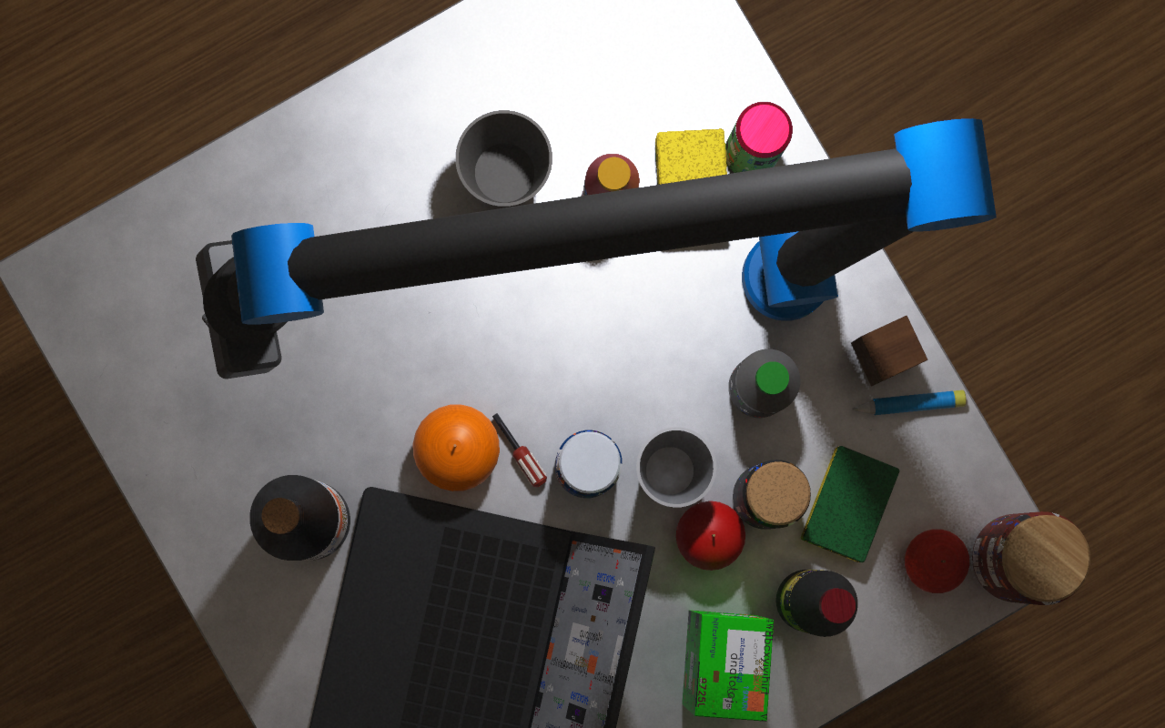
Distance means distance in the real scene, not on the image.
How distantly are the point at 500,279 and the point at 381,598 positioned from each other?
328mm

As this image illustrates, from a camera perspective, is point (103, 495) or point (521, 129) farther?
point (103, 495)

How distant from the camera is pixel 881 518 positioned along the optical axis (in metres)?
2.30

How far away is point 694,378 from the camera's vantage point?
7.652ft

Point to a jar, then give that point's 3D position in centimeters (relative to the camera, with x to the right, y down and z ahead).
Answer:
(772, 495), at (17.3, 12.0, 219.6)

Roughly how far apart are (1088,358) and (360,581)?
1.32 m

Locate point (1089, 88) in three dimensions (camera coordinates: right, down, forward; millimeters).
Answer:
(690, -375, 3273)

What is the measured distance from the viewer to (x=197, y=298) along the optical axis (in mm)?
2326

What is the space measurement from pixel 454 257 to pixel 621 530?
0.55 m

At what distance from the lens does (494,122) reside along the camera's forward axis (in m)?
2.28

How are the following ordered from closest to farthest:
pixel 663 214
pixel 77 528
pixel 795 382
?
pixel 663 214, pixel 795 382, pixel 77 528

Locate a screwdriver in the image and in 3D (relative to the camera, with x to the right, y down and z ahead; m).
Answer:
(523, 458), at (-0.056, 0.090, 2.305)

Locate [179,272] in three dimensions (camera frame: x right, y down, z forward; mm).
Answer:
(-390, -89, 2327)

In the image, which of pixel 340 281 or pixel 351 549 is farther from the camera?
pixel 351 549

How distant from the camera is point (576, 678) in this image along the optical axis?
220.8 centimetres

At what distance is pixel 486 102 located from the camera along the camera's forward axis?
2348 mm

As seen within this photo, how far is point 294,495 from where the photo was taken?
208.5cm

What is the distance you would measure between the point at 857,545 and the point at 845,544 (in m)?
0.01

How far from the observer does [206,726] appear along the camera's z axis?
317.5cm
